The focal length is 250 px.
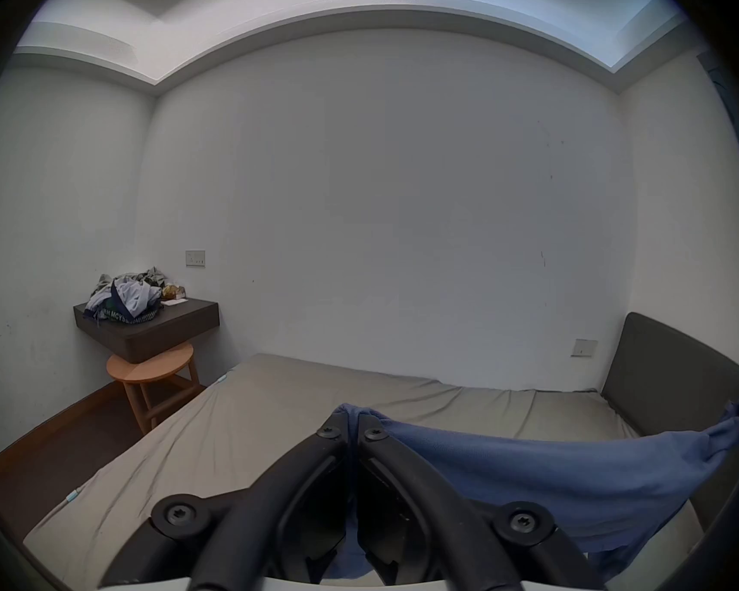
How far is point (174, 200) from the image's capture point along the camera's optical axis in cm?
114.1

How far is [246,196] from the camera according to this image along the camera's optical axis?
42.02 inches

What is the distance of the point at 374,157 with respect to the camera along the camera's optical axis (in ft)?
3.125

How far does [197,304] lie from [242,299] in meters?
0.299

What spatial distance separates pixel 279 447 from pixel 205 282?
1.035 metres

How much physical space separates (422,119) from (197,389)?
1.635 m

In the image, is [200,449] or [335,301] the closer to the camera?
[200,449]

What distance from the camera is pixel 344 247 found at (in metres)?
1.045

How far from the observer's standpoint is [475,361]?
104.6cm

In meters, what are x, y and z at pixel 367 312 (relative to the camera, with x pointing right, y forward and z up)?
(-0.008, 1.082, -0.074)

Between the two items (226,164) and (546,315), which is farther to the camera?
(226,164)

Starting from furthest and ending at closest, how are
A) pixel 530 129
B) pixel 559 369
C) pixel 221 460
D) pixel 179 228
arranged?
pixel 179 228, pixel 559 369, pixel 530 129, pixel 221 460

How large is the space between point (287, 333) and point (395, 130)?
1075 mm

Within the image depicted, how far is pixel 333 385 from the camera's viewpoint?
0.997 metres

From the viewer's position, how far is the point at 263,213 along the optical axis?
3.510 ft

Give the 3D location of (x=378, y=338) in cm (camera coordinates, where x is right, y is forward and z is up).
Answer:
(4.3, 109.7, -19.2)

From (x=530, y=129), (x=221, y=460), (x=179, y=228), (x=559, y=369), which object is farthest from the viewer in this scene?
(x=179, y=228)

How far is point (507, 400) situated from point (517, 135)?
1.204 metres

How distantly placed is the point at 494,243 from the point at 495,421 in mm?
724

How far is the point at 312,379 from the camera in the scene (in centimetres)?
101.9

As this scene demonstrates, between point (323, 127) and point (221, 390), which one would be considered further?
point (323, 127)

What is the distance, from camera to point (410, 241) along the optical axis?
997mm

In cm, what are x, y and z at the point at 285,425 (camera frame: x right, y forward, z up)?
(-28.2, 71.9, -43.6)
